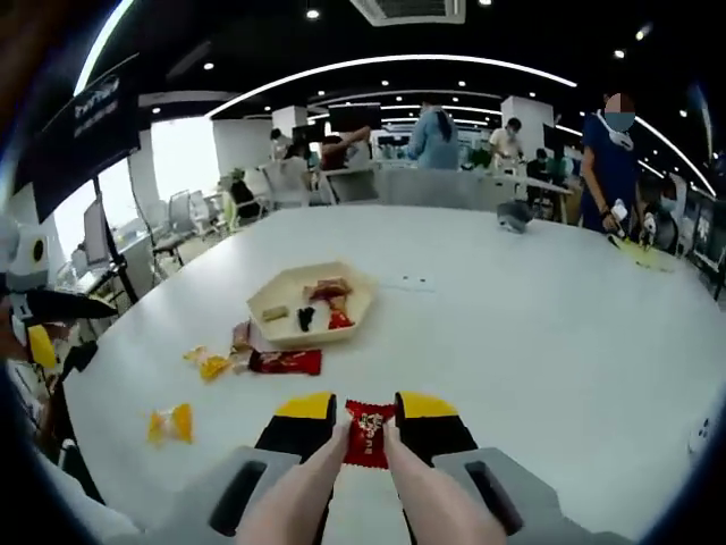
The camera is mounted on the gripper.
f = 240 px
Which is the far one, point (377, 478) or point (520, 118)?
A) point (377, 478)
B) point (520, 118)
B) point (520, 118)
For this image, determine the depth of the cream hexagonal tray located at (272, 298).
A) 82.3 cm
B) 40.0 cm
B) 40.0 cm
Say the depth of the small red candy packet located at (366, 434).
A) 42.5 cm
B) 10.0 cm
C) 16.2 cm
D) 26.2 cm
B) 10.0 cm
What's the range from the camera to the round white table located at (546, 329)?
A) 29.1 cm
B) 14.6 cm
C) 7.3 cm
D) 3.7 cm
A) 29.1 cm
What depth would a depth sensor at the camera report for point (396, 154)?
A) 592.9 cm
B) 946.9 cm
A) 592.9 cm
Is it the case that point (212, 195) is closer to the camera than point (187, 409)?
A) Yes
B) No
B) No
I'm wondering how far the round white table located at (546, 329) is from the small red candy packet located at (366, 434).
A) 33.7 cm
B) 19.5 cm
A) 33.7 cm
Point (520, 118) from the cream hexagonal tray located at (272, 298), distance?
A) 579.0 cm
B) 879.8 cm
A) 579.0 cm
